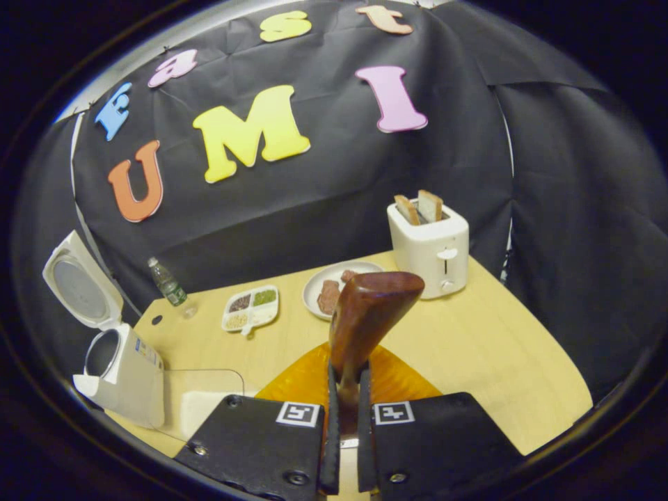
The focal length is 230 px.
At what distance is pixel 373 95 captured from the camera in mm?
550

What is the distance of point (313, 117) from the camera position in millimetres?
583

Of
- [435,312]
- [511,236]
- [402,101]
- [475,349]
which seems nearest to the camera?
[475,349]

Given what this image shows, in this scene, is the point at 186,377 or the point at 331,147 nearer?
the point at 186,377

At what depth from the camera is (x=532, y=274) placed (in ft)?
2.043

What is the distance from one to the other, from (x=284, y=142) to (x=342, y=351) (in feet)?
2.275

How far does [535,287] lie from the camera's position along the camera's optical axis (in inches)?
24.01

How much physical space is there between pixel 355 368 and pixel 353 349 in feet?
0.062

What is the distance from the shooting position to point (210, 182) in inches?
24.87

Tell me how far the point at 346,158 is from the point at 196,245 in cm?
60.8

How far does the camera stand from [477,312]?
0.335 meters

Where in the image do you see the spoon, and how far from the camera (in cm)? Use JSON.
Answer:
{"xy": [365, 316], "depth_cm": 7.8}

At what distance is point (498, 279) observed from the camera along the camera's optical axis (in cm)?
81.8

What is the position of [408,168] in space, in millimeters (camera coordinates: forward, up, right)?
(641, 297, 232)

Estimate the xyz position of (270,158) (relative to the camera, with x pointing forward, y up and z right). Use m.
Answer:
(0.626, 0.323, -0.201)

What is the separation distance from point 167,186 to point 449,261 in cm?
88.8

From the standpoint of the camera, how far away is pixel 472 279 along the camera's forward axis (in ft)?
1.363

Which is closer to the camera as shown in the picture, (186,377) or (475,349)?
(475,349)
